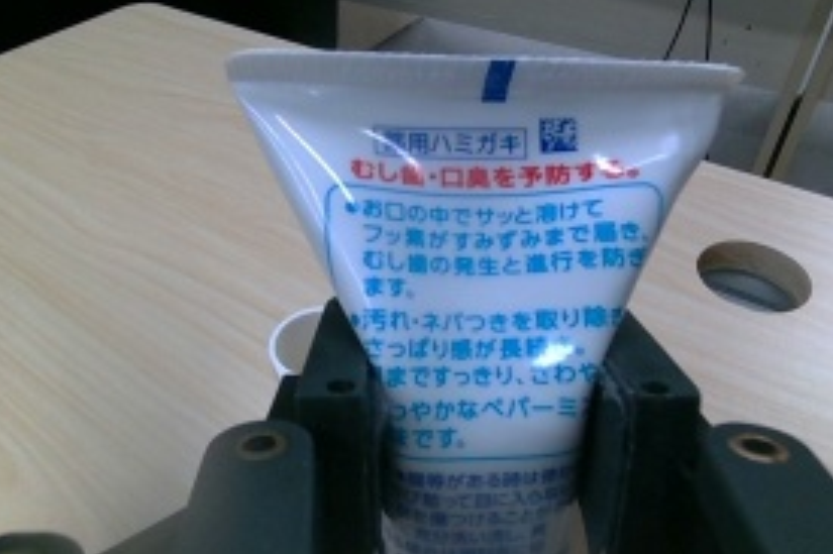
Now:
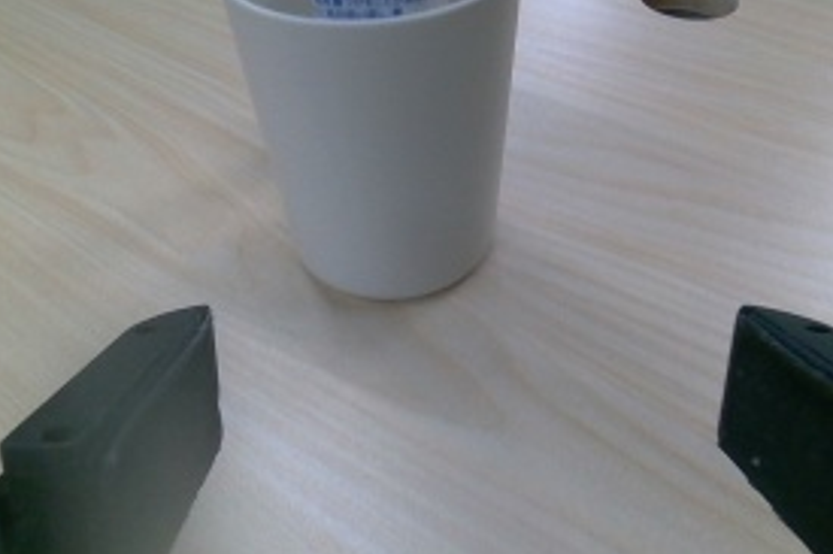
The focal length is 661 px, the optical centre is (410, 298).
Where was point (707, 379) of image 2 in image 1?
out of view
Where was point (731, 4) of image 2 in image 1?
[802, 279]
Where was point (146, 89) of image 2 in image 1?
[122, 437]
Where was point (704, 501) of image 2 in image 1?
out of view
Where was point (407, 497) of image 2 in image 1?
out of view
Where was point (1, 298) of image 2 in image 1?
out of view
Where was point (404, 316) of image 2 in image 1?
out of view
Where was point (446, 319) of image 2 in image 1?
out of view
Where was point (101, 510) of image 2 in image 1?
on the gripper
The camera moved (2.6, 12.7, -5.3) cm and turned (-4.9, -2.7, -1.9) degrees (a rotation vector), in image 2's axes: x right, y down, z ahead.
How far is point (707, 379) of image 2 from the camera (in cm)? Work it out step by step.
In image 1: out of view, so can't triangulate
Depth ≈ 19.1 cm
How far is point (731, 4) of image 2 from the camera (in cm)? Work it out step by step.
In image 1: (802, 279)
Lens distortion: small
Corrected for the turn = (802, 279) rotated by (4.9, 2.7, 1.9) degrees = (849, 235)
Parallax in y = 235 − 4 = 231 px
Pixels from centre = 235 − 298 = -63 px
Depth = (focal length × move down − pixels from centre × move ahead) ÷ parallax = (661 × 12.7 − (-63) × (-5.3)) ÷ 231 = (8394.7 − 333.9) ÷ 231 = 8060.8 ÷ 231 = 34.9 cm
